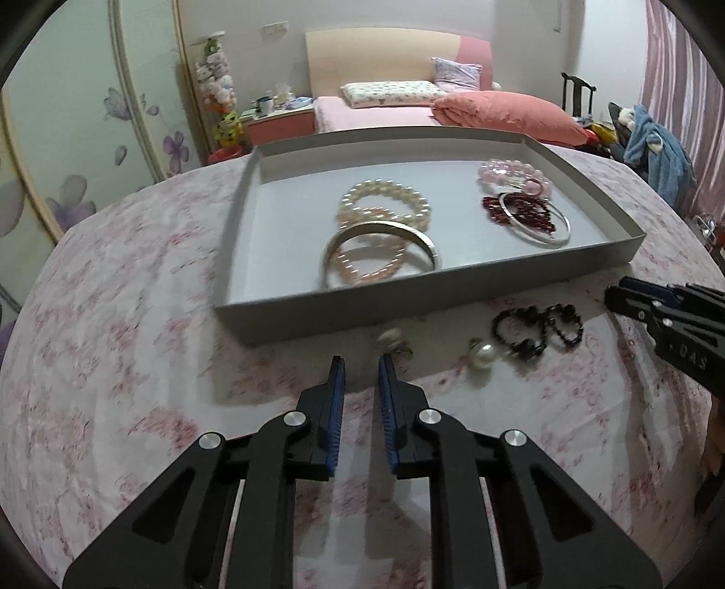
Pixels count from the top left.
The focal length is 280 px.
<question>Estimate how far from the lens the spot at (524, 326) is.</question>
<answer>5.5in</answer>
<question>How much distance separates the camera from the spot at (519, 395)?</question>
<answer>4.6in</answer>
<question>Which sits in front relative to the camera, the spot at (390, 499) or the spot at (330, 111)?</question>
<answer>the spot at (390, 499)</answer>
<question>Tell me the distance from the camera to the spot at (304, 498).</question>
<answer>3.6in</answer>
